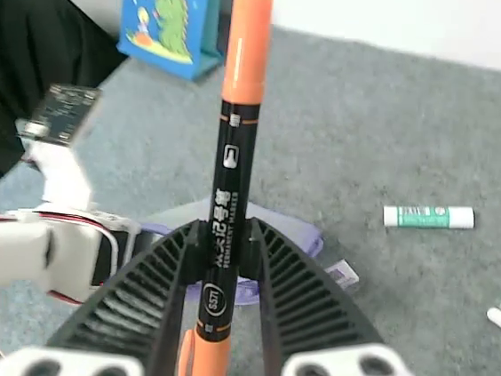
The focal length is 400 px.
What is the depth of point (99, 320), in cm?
8.6
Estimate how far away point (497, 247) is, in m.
0.379
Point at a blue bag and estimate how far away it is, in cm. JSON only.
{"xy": [169, 6], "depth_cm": 65.1}
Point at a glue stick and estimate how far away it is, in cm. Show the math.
Pixel: (429, 215)
Opposite edges: (429, 206), (429, 228)
Size in the image = 228 − 206 = 22 px
Actual size ≈ 2.3 cm
Distance = focal length × actual size ÷ size in the image = 400 × 2.3 ÷ 22 = 41.8 cm
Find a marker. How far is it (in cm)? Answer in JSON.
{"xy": [233, 157], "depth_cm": 12.4}
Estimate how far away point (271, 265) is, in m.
0.114
